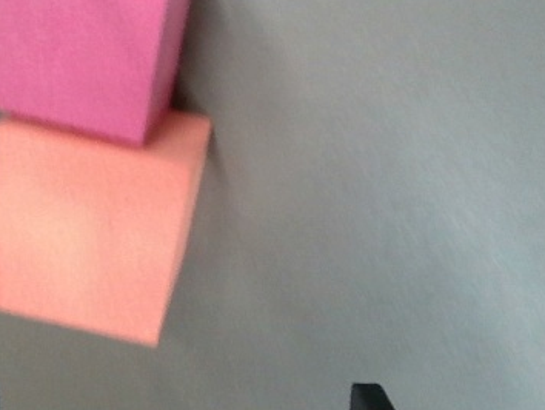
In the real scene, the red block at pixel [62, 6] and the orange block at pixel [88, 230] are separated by 6.4 centimeters, point to point.
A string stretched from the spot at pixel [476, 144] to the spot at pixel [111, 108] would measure 13.6 centimeters.
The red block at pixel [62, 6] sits 15.2 centimeters from the camera.
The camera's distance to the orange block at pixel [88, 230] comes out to 17.3 centimeters.
